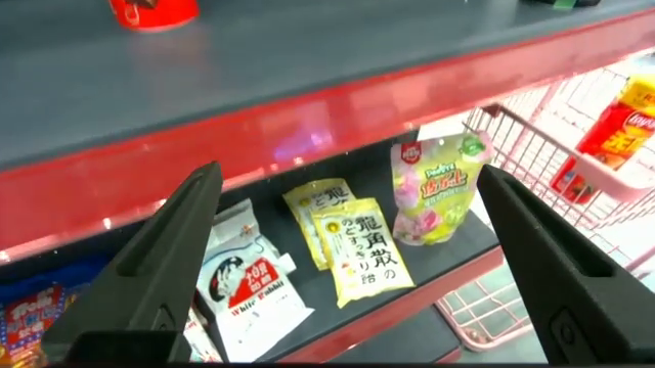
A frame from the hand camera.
### please estimate depth for the surface at (245, 270)
Measure in cm.
about 52.7 cm

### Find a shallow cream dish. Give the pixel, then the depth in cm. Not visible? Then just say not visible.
not visible

### Is the surface at (178, 314) in front of the pale green pouch, as seen from the camera? (yes/no)
Not visible? Then just say not visible.
yes

### For this image, determine the depth of the surface at (124, 213). Measure in cm.
about 17.3 cm

